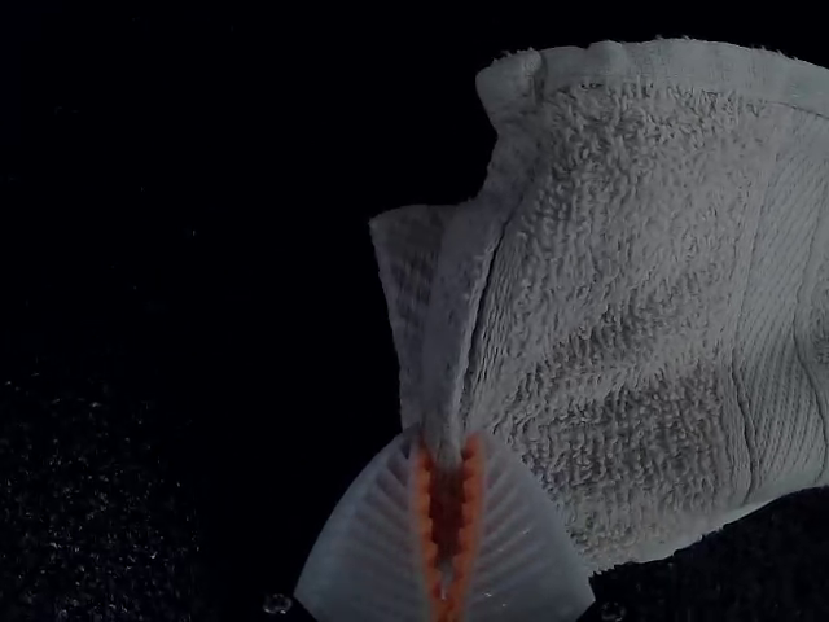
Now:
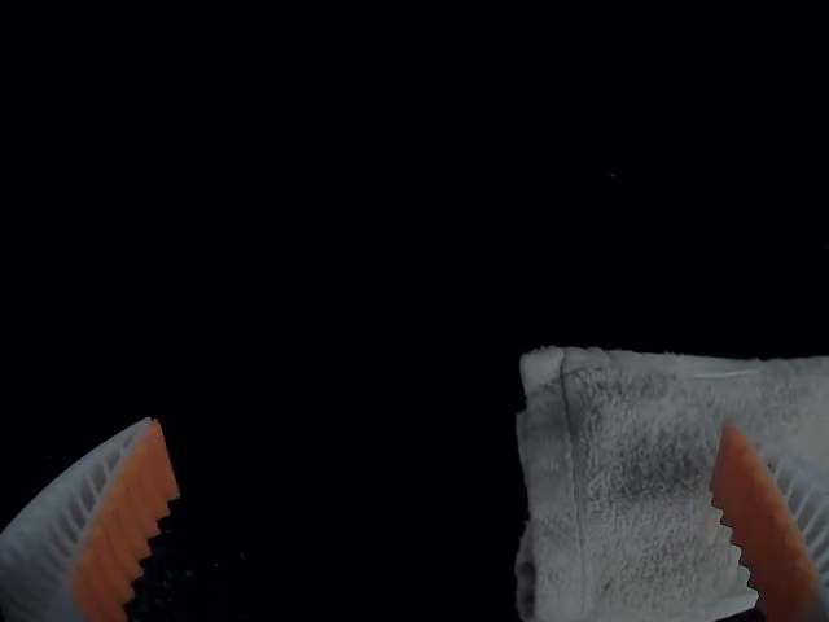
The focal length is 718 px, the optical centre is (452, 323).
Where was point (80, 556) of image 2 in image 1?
on the gripper
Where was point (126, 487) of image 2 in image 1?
on the gripper
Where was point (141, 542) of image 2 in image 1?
on the gripper
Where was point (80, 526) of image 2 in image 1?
on the gripper
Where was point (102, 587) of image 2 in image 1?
on the gripper
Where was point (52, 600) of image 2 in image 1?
on the gripper
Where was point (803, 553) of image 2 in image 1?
on the gripper
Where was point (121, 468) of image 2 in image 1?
on the gripper
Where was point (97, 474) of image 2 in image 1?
on the gripper
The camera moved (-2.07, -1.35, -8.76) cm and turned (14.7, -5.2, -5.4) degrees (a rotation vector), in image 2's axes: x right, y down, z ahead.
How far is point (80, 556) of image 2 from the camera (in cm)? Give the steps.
Match in image 1: it moves with the camera, so can't triangulate
Depth ~ 8.4 cm
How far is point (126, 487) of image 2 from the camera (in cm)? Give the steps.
Match in image 1: it moves with the camera, so can't triangulate
Depth ~ 10.2 cm
